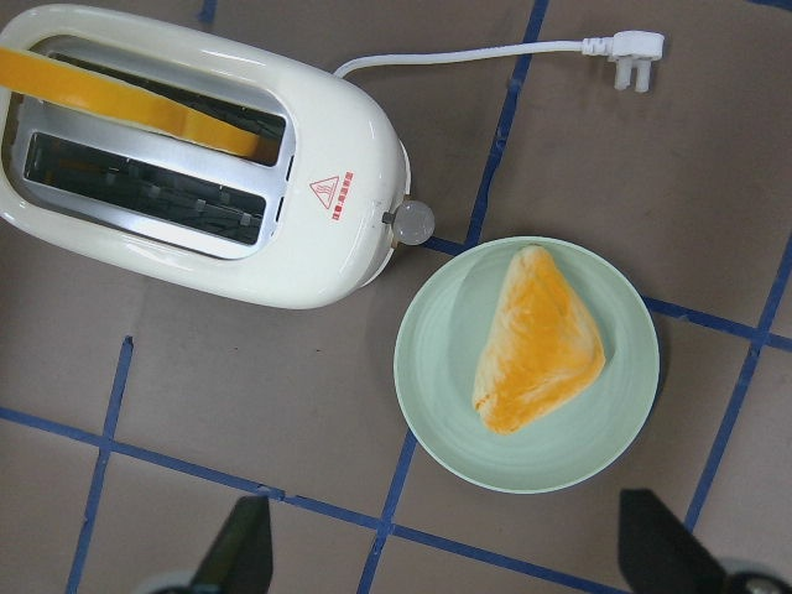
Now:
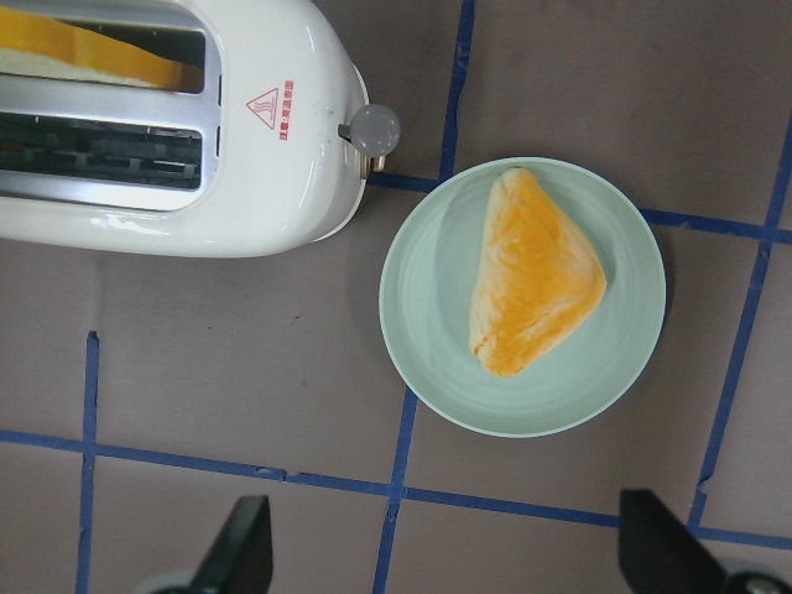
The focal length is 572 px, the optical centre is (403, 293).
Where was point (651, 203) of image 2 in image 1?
[655, 293]
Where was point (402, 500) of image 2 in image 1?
[389, 536]
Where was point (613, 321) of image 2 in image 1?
[607, 396]
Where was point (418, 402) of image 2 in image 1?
[417, 445]
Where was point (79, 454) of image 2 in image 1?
[96, 448]
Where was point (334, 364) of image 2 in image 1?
[345, 399]
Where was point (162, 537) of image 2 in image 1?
[160, 538]
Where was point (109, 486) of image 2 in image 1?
[119, 483]
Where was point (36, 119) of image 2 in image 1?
[127, 160]
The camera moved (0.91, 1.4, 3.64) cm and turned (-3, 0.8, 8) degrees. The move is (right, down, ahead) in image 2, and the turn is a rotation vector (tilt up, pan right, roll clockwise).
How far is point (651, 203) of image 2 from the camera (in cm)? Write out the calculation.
Match in image 1: (655, 293)
Lens distortion: small
Corrected for the turn = (655, 293) rotated by (3, -0.8, -8) degrees = (642, 229)
Disparity in y = 229 - 203 = 26 px
Pixels from centre = 229 - 293 = -64 px
Depth = (focal length * move down - pixels from centre * move ahead) / disparity = (572 * 1.4 - (-64) * 3.64) / 26 = (800.8 - (-232.96)) / 26 = 1033.76 / 26 = 39.8 cm
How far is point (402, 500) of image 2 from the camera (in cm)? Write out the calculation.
Match in image 1: (389, 536)
Lens distortion: small
Corrected for the turn = (389, 536) rotated by (3, -0.8, -8) degrees = (413, 502)
Disparity in x = 413 - 402 = 11 px
Pixels from centre = 413 - 403 = 10 px
Depth = (focal length * move right - pixels from centre * move ahead) / disparity = (572 * 0.91 - 10 * 3.64) / 11 = (520.52 - 36.4) / 11 = 484.12 / 11 = 44.0 cm
